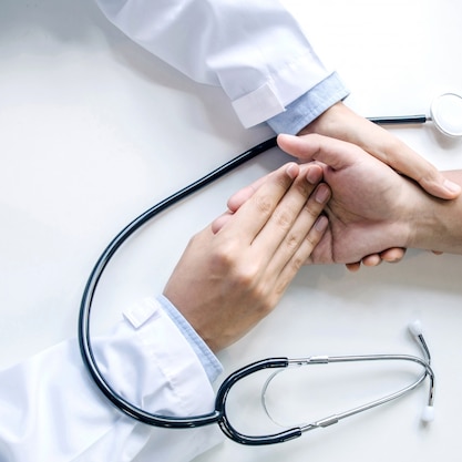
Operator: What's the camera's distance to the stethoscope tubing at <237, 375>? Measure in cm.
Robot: approximately 61.5 cm
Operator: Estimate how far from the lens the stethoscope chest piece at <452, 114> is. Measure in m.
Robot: approximately 0.744 m
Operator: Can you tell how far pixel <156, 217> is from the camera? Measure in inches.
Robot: approximately 27.2 in
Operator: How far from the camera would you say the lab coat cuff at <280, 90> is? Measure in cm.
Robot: approximately 70.3 cm
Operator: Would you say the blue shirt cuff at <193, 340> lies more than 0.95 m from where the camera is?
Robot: no
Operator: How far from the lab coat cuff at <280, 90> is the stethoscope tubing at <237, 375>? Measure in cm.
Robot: approximately 27.6 cm
